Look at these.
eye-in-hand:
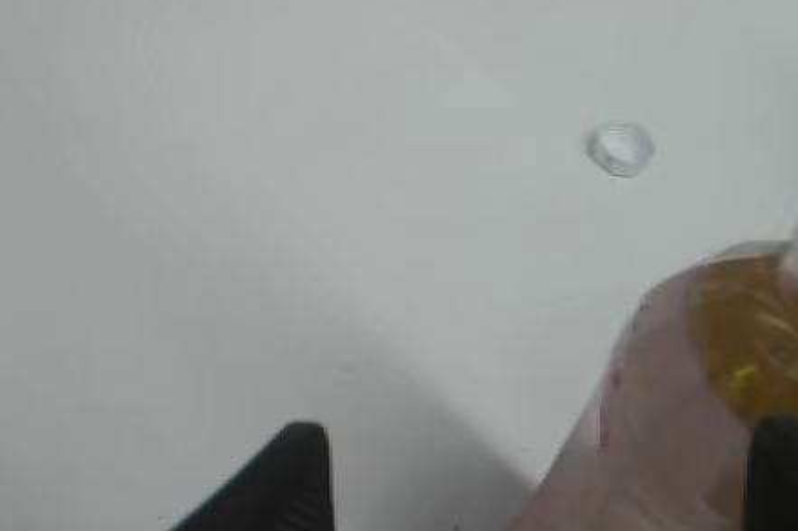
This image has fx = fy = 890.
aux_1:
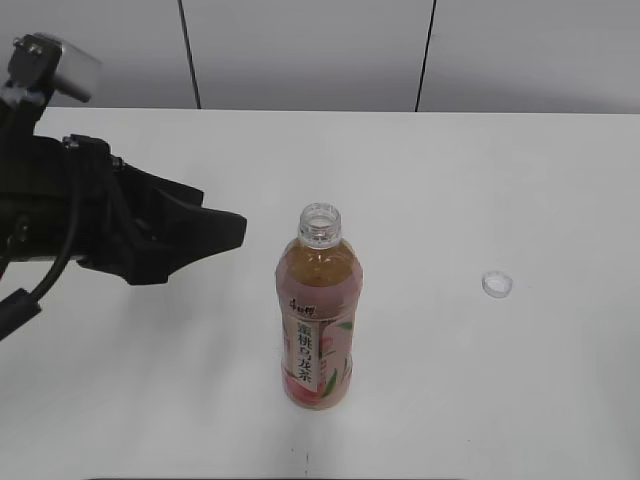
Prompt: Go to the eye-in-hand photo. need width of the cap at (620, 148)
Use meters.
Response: 0.036 m.

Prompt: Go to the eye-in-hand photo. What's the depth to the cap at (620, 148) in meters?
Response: 0.457 m.

